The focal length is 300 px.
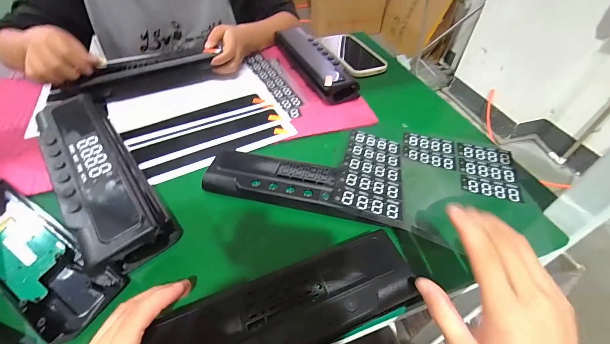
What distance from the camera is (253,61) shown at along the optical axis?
0.596 metres

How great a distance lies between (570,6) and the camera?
3.989 feet

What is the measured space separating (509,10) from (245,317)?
1817 millimetres

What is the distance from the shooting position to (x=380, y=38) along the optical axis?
2103mm

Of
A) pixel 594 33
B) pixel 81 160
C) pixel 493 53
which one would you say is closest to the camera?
pixel 81 160

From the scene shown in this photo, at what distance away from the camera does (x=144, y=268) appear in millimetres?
314

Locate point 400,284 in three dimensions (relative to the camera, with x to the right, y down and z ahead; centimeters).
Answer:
(8.8, 10.3, 27.2)

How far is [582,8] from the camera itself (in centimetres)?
118.8

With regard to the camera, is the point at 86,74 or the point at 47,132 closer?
the point at 47,132

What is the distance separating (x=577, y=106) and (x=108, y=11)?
1.864 metres

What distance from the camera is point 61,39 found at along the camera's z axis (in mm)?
418

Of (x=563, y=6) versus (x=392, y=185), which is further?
(x=563, y=6)

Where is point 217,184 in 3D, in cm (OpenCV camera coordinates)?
(-10.8, 1.5, 36.3)

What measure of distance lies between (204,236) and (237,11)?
1.843 ft

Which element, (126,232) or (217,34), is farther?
(217,34)

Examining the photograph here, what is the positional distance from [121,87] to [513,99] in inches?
72.31

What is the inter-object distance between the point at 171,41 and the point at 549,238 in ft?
2.423

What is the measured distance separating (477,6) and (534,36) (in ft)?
1.707

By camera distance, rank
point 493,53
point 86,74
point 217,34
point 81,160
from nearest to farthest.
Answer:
point 81,160
point 86,74
point 217,34
point 493,53

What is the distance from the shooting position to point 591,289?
116.7cm

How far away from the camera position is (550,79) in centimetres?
144.2

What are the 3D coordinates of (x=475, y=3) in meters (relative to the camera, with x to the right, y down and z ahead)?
(1.019, -1.008, 1.768)

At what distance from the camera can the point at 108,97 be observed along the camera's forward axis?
0.469 metres
